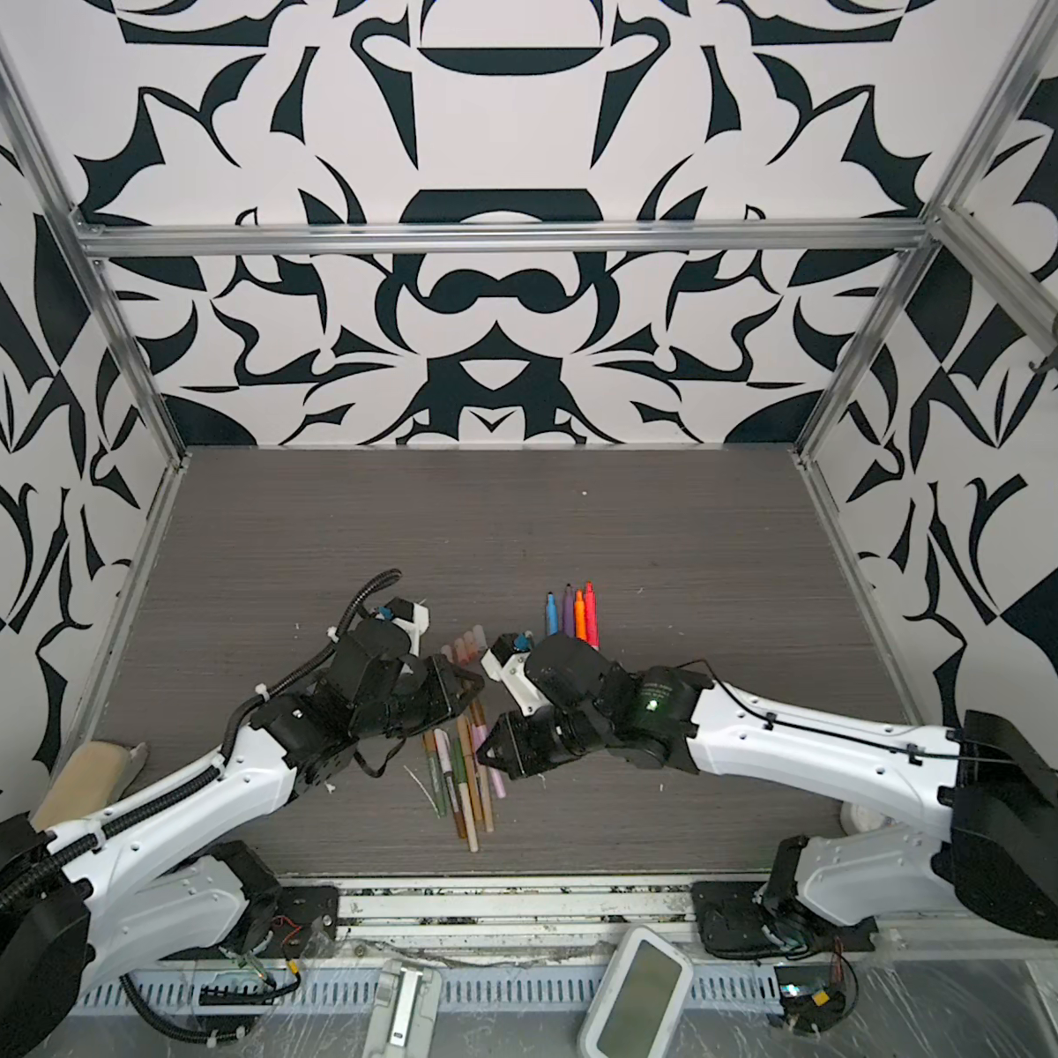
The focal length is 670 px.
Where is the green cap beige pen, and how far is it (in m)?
(456, 754), 0.864 m
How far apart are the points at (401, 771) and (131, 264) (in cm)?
82.9
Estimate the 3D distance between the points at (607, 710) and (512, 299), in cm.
68.6
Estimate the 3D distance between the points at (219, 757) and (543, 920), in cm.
45.4
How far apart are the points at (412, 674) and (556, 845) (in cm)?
29.9
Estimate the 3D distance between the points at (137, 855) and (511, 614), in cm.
63.3
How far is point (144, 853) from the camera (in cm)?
46.3
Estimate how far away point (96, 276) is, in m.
0.98
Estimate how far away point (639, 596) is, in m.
1.04
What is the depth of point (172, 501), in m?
1.20
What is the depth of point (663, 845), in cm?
80.9
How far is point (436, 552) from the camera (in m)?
1.09
